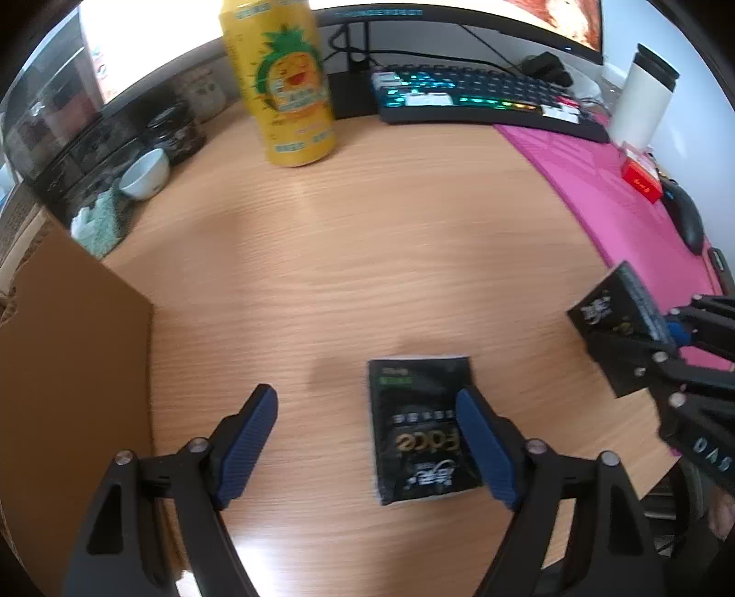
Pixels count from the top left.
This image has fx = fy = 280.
Q1. Compute the depth of the yellow pineapple can located at x=280, y=78 in camera coordinates. Measure in mm. Leave out the unit.
A1. 125

Q2. Compute the depth of the dark jar located at x=175, y=129 in camera coordinates. Measure in mm. Leave out the unit.
A2. 197

Q3. Compute the depth of the lit keyboard located at x=478, y=101 in camera coordinates. Measure in mm. Leave out the unit.
A3. 197

Q4. Compute the depth of point x=455, y=121 in camera coordinates. Measure in mm. Leave out the unit.
A4. 217

Q5. Compute the depth of the small white bowl located at x=145, y=175 in camera coordinates. Measure in mm. Leave out the unit.
A5. 185

Q6. Compute the depth of point x=439, y=79 in camera coordinates. Measure in mm. Leave out the unit.
A6. 208

Q7. Estimate, in the real 3D scene, the distance from the dark jar located at x=175, y=129 to the yellow pineapple can located at x=280, y=78. Measure in mm. Leave out the unit.
A7. 165

Q8. Any idea how far point x=439, y=79 is from the lit keyboard located at x=478, y=101 in mm? Leave out the unit.
A8. 50

